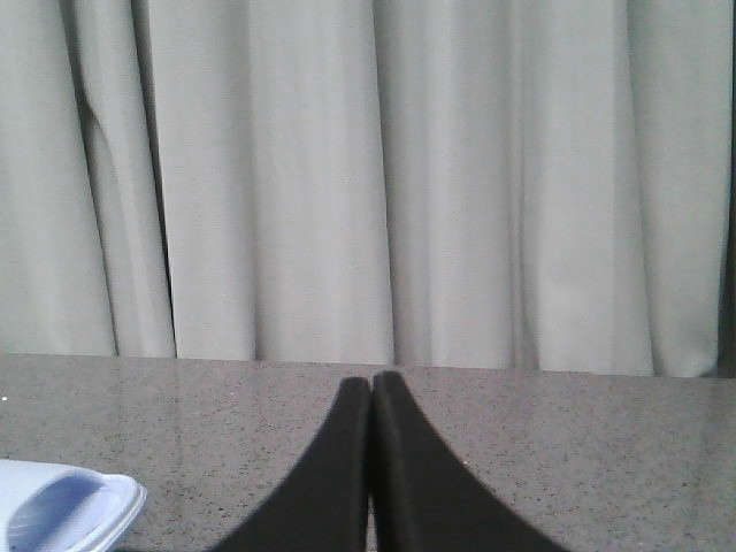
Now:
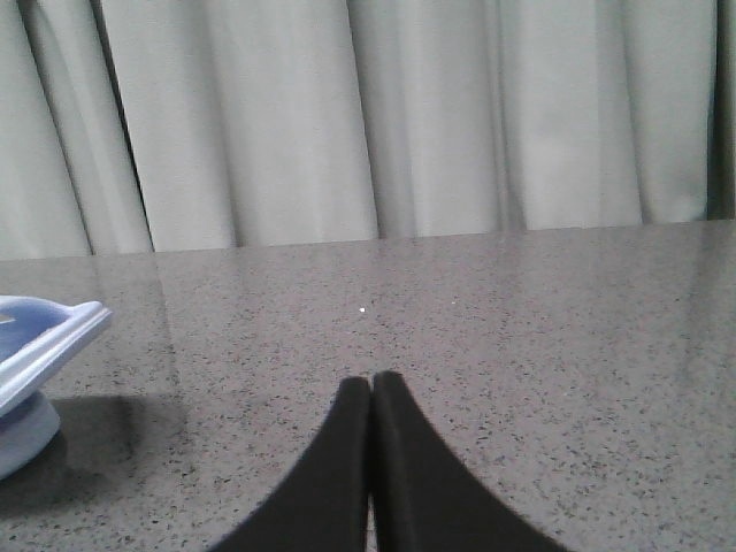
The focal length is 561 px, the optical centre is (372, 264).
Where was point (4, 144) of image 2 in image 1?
[49, 246]
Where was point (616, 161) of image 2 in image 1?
[630, 314]
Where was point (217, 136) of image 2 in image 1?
[251, 255]
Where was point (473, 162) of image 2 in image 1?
[491, 301]
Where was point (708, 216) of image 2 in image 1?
[719, 374]
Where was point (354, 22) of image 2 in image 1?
[389, 165]
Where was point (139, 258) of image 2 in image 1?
[163, 364]
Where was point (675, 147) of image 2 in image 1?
[687, 304]
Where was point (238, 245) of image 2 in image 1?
[259, 359]
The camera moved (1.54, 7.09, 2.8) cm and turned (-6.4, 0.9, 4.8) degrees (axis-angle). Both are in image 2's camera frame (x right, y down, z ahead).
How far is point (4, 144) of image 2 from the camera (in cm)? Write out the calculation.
In image 1: (49, 246)
Lens distortion: small
Corrected for the turn = (49, 246) rotated by (6.4, -0.9, -4.8) degrees = (32, 210)
Disparity in y = 210 - 144 = 66 px
Pixels from centre = 210 - 264 = -54 px
Depth = (focal length * move down - pixels from centre * move ahead) / disparity = (561 * 7.09 - (-54) * 2.8) / 66 = (3977.49 - (-151.2)) / 66 = 4128.69 / 66 = 62.6 cm
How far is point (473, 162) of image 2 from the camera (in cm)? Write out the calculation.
In image 1: (491, 301)
Lens distortion: small
Corrected for the turn = (491, 301) rotated by (6.4, -0.9, -4.8) degrees = (482, 229)
Disparity in y = 229 - 162 = 67 px
Pixels from centre = 229 - 264 = -35 px
Depth = (focal length * move down - pixels from centre * move ahead) / disparity = (561 * 7.09 - (-35) * 2.8) / 67 = (3977.49 - (-98)) / 67 = 4075.49 / 67 = 60.8 cm
